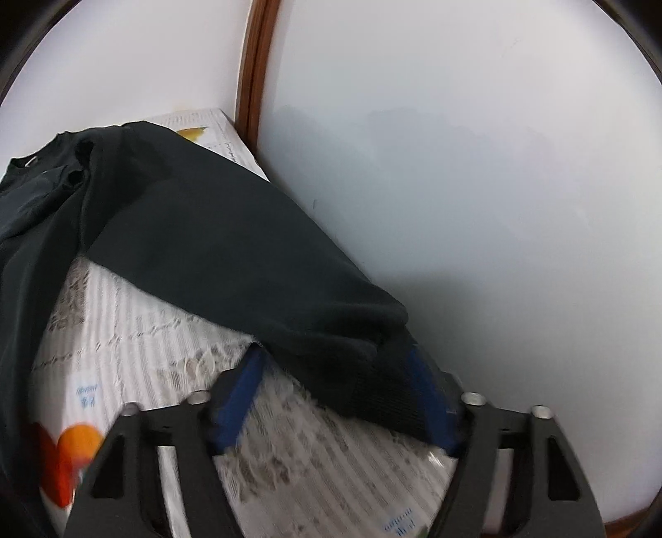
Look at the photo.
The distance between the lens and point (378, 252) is 0.23 m.
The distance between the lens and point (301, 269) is 0.13 m.
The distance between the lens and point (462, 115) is 0.13 m.
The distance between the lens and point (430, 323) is 0.20 m.
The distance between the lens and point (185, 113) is 0.35 m.
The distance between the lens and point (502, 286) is 0.14 m.
